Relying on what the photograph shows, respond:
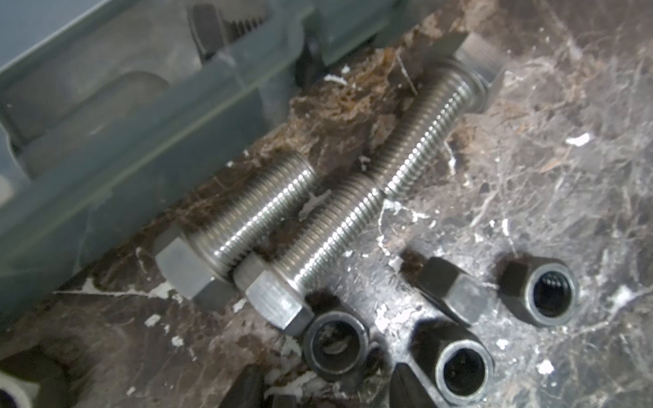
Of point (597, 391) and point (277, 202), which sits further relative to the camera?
point (597, 391)

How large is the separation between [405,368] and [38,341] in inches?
4.67

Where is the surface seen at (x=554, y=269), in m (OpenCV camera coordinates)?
(0.077, 0.021, 0.096)

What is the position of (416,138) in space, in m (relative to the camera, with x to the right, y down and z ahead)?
(0.028, -0.019, 0.090)

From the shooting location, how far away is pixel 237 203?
0.277 feet

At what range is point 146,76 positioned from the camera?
0.325 feet

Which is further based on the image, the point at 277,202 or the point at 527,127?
the point at 527,127

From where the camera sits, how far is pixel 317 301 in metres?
0.099

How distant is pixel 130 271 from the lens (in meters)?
0.095

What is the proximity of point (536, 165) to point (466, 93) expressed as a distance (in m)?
0.046

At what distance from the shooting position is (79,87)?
0.316 ft

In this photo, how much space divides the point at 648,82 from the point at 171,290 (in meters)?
0.197

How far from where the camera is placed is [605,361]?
109mm

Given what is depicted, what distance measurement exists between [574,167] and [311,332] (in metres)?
0.115

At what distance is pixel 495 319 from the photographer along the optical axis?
106mm

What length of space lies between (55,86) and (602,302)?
0.209 m

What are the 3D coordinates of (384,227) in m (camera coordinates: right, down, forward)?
(0.021, 0.008, 0.104)

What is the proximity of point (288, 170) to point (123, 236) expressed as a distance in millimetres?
57

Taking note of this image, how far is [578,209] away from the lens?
111mm

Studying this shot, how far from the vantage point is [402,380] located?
3.25 inches

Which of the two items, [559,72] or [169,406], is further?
[559,72]
